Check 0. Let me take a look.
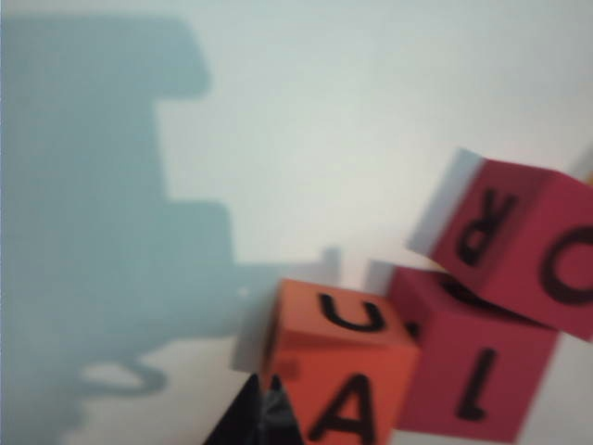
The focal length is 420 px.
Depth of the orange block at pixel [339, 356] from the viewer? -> ~5.8 inches.
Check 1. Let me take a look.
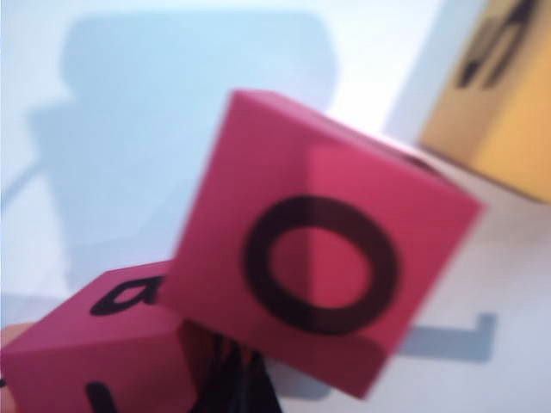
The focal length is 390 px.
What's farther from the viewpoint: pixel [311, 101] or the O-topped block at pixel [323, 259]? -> Pixel [311, 101].
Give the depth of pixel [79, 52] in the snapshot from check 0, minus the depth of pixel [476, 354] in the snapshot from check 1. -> 1.4 inches.
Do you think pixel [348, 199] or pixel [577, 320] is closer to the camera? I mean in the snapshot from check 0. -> Pixel [577, 320].
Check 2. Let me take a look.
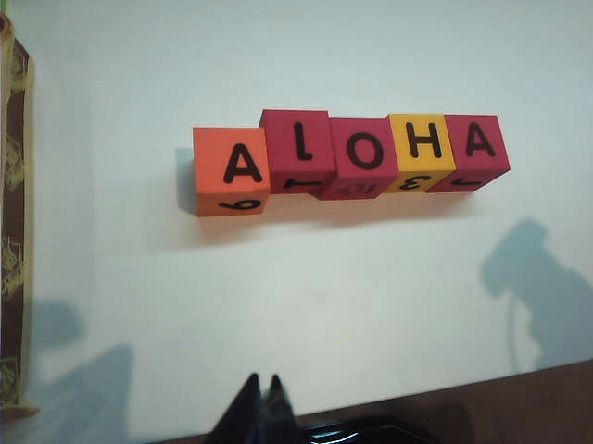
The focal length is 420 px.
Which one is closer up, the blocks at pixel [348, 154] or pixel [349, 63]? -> The blocks at pixel [348, 154].
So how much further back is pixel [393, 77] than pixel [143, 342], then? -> ~4.6 inches.
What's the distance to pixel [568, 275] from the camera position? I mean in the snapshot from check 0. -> ~5.8 inches.
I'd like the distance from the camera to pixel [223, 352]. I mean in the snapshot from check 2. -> ~12.0 inches.
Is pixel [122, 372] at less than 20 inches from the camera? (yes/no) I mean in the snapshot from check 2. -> Yes.
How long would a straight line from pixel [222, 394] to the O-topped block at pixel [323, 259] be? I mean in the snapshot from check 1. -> ~1.3 inches.
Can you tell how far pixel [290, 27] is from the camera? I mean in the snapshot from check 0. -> ~6.8 inches.
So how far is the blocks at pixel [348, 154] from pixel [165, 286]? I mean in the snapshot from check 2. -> ~6.6 inches.
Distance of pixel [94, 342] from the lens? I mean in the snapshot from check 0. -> ~7.8 inches.
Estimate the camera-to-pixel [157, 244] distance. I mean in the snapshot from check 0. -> ~7.4 inches.
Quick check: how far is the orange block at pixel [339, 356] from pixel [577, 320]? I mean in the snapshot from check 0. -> ~3.4 inches.
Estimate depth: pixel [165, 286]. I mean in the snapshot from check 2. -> ~12.2 inches.
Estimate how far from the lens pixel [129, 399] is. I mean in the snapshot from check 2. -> ~11.2 inches.
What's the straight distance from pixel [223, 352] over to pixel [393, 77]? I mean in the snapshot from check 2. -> ~11.7 inches.
